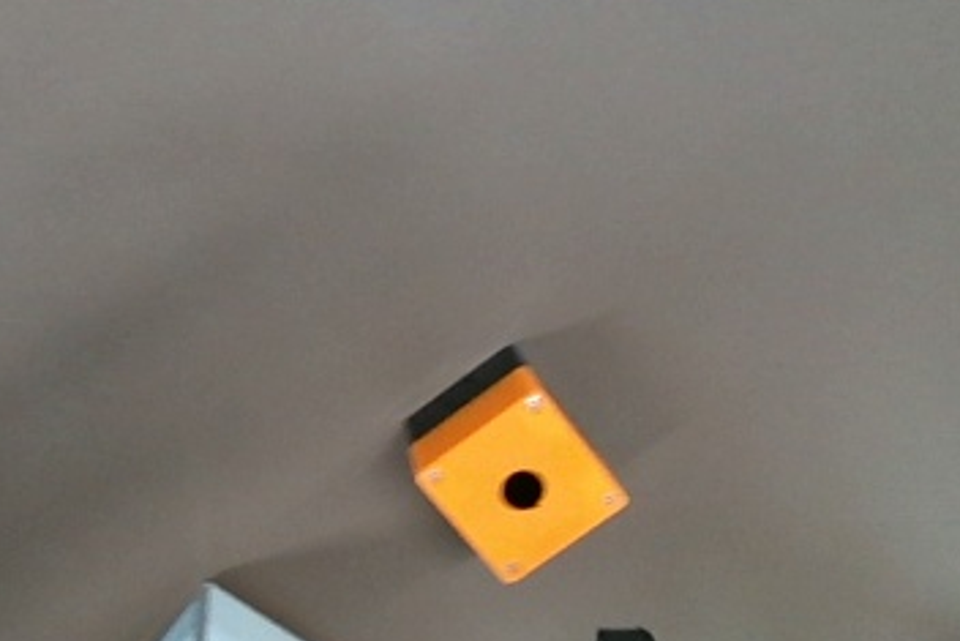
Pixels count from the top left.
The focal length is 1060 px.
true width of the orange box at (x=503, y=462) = 8 cm
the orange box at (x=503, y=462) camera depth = 50 cm
